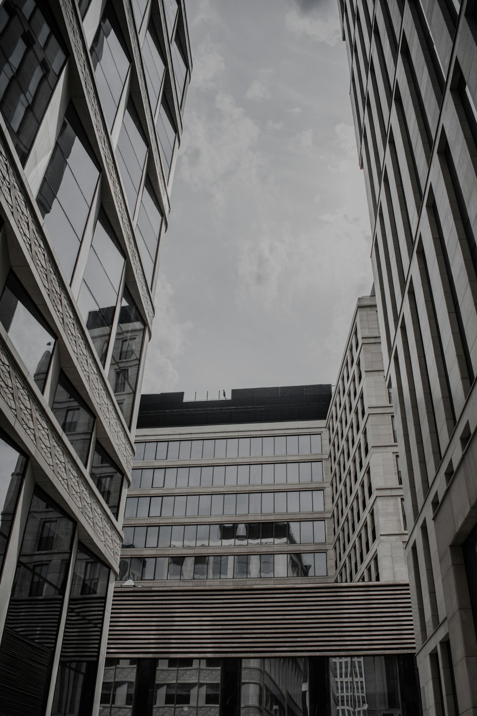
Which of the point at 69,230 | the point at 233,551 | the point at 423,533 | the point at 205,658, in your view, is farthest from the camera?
the point at 233,551

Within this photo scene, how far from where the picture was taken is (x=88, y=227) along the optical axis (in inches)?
788

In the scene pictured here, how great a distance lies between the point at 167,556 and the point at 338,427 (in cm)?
1983

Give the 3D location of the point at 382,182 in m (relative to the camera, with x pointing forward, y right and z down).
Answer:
(32.03, 7.28, -8.84)

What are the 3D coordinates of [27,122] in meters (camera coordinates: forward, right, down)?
(15.73, -5.22, -5.83)

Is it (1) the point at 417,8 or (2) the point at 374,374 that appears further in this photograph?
(2) the point at 374,374

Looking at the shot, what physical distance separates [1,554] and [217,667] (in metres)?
22.1

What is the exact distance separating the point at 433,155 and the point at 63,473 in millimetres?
15963

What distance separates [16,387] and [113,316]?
8617mm

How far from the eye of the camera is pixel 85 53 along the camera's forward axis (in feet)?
64.0

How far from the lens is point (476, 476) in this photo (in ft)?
53.5

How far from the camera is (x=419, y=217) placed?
24.7m

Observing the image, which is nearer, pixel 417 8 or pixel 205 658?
pixel 417 8

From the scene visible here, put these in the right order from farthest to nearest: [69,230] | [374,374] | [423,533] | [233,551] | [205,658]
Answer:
[233,551]
[374,374]
[205,658]
[423,533]
[69,230]

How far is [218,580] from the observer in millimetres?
56906

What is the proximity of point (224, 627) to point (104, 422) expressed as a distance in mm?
17009

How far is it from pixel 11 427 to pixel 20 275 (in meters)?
3.74

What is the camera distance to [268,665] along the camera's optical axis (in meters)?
31.9

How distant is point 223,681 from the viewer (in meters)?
32.1

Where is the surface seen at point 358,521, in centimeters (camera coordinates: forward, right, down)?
(4675, 883, 1206)

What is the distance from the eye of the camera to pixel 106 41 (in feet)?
73.3

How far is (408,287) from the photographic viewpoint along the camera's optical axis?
26.9 m

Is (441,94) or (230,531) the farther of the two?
(230,531)
